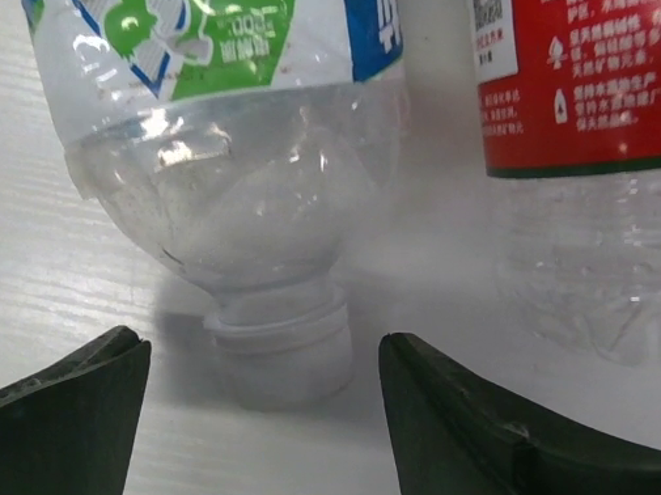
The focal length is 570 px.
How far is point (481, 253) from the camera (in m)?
0.150
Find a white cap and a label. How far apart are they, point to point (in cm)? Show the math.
White cap: at (284, 359), depth ≈ 11.9 cm
Label: at (215, 25), depth ≈ 8.4 cm
Gap across the image ≈ 5.6 cm
Depth gap = 11.9 - 8.4 = 3.5 cm
Straight-line distance = √(gap across the image² + depth gap²) = √(5.6² + 3.5²) = 6.6 cm
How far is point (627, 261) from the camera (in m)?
0.094
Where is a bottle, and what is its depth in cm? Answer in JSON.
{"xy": [219, 63], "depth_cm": 8.5}
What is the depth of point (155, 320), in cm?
16.3
